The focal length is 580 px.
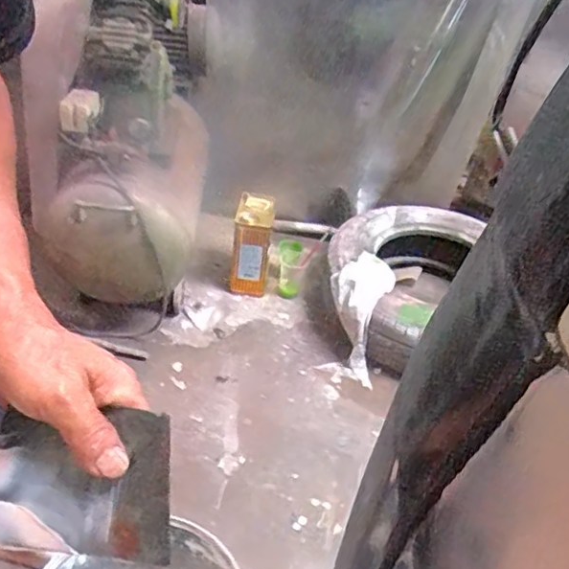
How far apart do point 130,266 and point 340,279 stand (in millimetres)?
515

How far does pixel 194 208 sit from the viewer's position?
1.342 m

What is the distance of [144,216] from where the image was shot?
1.238m

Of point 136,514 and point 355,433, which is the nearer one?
point 136,514

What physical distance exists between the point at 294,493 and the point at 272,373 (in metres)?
0.348

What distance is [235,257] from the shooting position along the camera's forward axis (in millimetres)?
1650

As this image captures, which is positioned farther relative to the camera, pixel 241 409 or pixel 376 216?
pixel 376 216

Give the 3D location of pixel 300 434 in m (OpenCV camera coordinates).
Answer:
(0.037, 0.353, 1.369)

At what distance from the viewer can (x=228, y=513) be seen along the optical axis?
1.166m

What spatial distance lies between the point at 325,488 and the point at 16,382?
101.6cm

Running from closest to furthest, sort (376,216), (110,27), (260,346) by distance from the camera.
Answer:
(110,27)
(260,346)
(376,216)

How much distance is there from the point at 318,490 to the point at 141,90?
926 mm

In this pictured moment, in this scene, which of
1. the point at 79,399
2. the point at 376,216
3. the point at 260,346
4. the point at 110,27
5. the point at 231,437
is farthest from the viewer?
the point at 376,216

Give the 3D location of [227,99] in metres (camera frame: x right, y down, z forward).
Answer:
(-0.168, -0.546, 1.717)

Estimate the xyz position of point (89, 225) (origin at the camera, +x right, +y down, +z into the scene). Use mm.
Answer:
(-428, -129, 1273)

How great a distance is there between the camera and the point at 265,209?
5.210 ft

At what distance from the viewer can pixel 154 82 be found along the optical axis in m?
1.266

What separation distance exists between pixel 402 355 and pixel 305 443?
1.066 feet

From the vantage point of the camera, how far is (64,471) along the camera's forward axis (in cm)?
35.2

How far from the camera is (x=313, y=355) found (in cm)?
154.3

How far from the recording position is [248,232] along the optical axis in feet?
5.197

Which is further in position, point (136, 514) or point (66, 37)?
point (66, 37)

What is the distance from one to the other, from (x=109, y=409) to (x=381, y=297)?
1.169m
